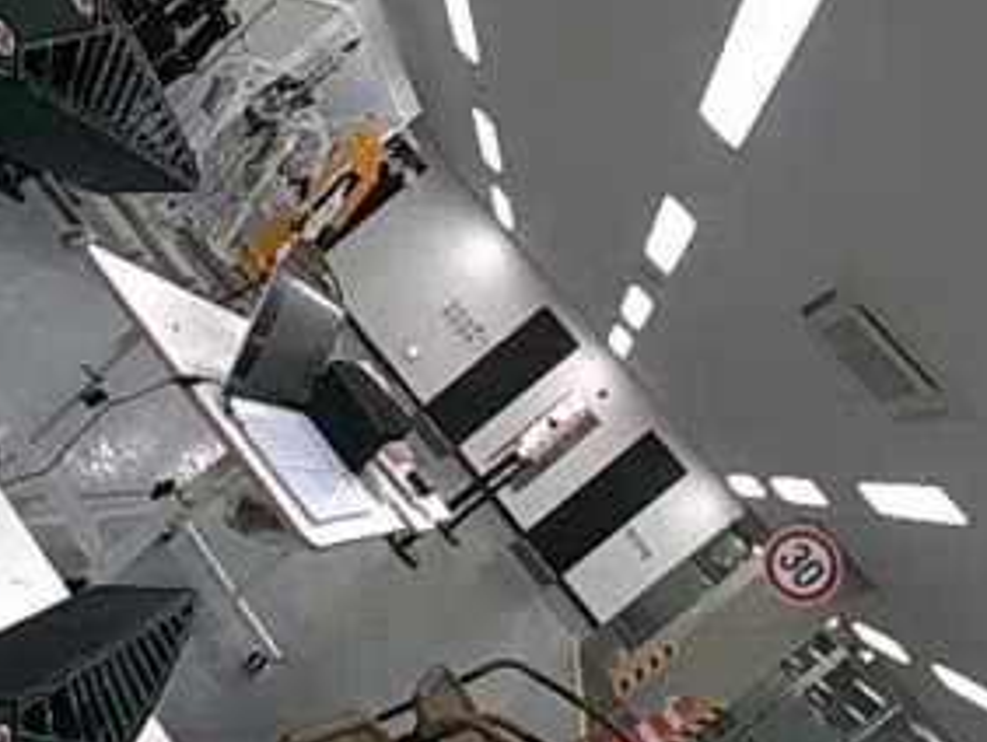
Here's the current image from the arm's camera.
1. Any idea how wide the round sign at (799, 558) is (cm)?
46.2cm.
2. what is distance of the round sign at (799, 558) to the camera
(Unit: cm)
450.8cm.
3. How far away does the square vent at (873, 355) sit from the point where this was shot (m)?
3.923m.
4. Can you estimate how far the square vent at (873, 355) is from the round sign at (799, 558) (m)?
1.330m.
